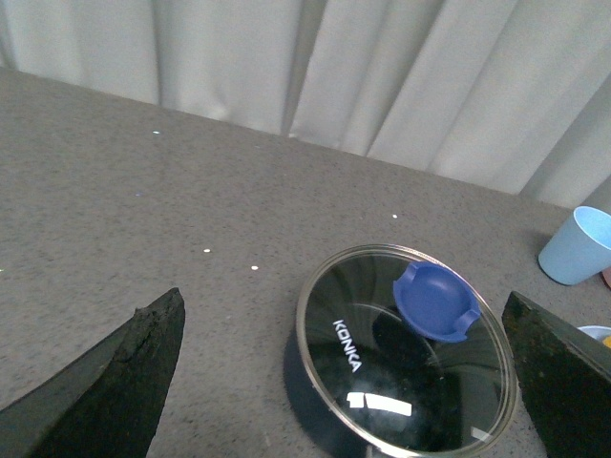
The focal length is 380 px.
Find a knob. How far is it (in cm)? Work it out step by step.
Position in the image: (434, 301)
Endpoints: (396, 279), (472, 323)
Apparent size = sqrt((472 - 396)**2 + (323 - 279)**2) = 88 px
Physical size ~ 5.6 cm
Distance = focal length * physical size / apparent size = 380 * 5.6 / 88 = 24.2 cm
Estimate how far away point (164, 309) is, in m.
0.089
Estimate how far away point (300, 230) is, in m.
0.453
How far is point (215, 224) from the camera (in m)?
0.427
